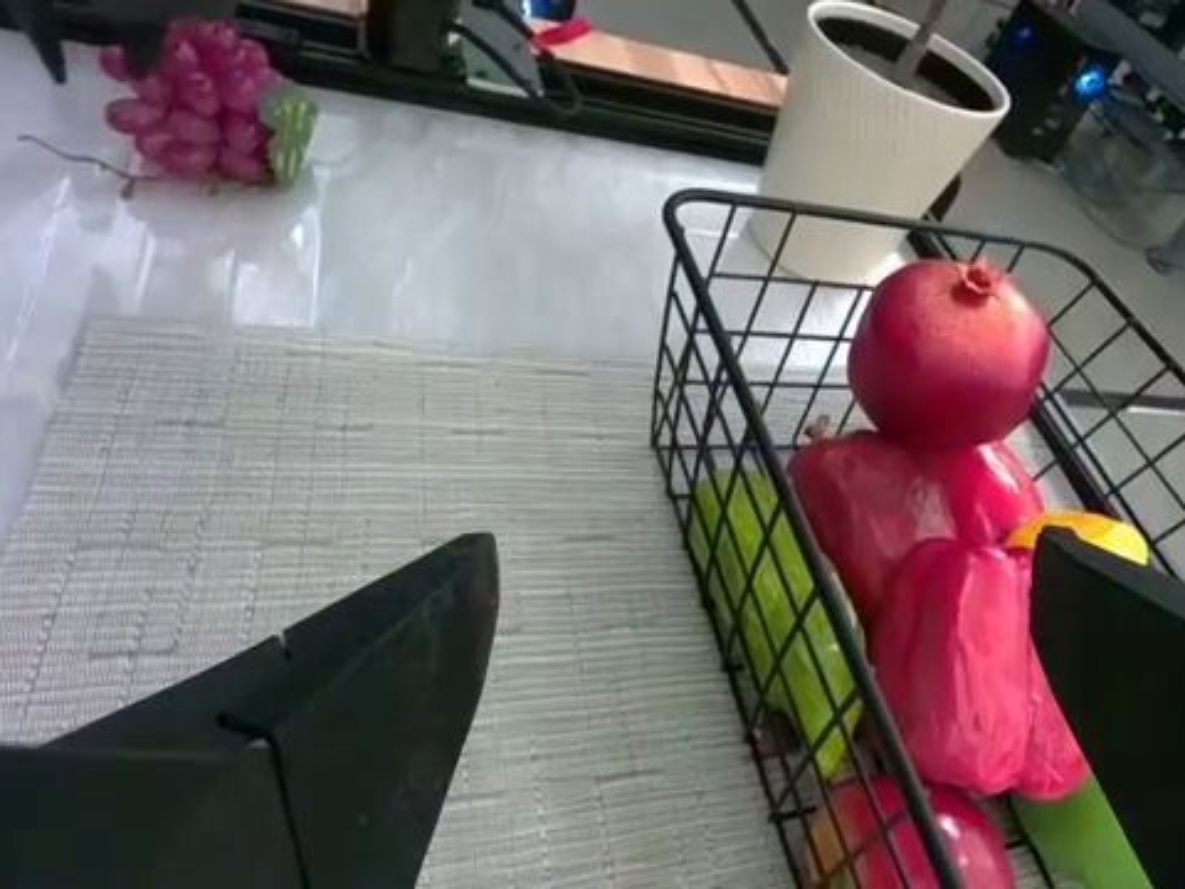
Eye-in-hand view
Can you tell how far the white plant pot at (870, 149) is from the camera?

About 17.4 inches.

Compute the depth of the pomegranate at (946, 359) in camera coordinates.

About 12.0 inches.

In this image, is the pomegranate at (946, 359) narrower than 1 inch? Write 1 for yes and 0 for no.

0

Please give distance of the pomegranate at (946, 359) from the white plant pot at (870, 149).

About 7.4 inches.

